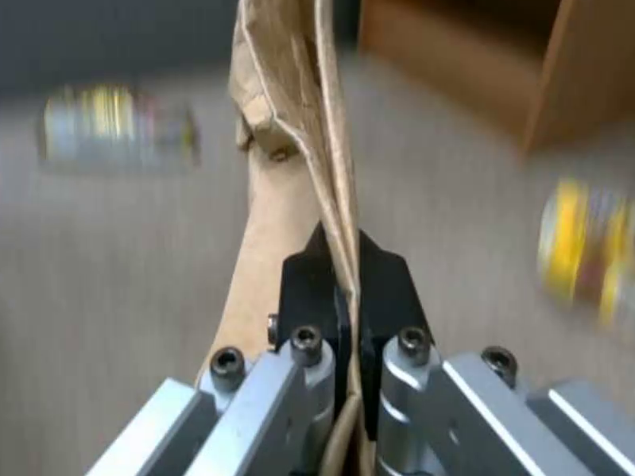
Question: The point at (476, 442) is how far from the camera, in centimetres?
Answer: 7.1 centimetres.

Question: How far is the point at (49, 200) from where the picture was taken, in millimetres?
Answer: 419 millimetres.

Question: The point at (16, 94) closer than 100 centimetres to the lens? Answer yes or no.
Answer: Yes.

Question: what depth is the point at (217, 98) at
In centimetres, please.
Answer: 61.3 centimetres.

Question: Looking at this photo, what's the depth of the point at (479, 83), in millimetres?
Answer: 552 millimetres.

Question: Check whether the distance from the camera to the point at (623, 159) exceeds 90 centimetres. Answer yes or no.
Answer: No.

